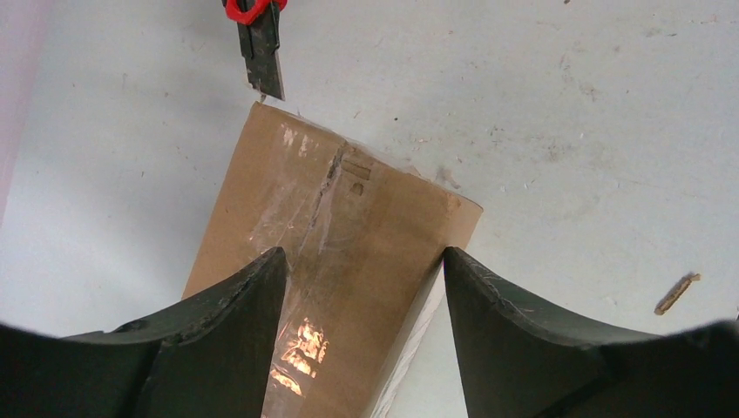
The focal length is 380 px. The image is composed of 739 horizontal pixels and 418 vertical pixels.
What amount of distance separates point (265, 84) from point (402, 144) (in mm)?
113

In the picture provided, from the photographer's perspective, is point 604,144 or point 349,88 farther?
point 349,88

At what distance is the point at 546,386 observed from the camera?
66 mm

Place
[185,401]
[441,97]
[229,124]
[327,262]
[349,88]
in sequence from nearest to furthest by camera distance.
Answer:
[185,401]
[327,262]
[441,97]
[349,88]
[229,124]

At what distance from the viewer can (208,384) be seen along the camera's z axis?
0.077 metres

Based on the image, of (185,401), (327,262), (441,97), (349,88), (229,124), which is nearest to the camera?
(185,401)

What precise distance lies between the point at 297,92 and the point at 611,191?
230 mm

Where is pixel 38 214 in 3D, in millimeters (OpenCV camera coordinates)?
(-407, 6, 452)

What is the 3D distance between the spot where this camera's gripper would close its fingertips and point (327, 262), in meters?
0.016

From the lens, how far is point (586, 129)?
21.6 cm

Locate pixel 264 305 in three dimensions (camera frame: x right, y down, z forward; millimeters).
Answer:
(-34, 30, 117)

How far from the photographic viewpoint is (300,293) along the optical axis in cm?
15.3

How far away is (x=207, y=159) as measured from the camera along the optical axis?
0.338 m

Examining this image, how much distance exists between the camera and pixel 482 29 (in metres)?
0.242

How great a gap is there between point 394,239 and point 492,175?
0.119 metres

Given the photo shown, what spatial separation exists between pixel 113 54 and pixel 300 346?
0.424 meters

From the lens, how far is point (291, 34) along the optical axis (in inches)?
12.02

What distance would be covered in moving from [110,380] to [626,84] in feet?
0.840

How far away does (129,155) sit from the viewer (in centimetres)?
38.5

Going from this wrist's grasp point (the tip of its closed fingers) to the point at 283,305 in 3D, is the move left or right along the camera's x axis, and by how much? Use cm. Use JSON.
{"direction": "left", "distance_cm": 3.4}

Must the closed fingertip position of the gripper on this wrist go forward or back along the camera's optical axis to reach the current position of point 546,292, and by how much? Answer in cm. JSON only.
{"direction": "forward", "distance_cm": 7.1}

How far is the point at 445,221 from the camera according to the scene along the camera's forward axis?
0.140 m

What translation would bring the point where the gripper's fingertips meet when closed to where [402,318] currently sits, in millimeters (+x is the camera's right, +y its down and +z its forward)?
(14, 23, -8)

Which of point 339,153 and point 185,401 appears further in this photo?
point 339,153

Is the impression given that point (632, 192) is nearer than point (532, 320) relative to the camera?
No

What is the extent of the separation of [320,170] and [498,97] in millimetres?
141

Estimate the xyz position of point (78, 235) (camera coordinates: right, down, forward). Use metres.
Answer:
(-0.330, 0.029, 0.416)
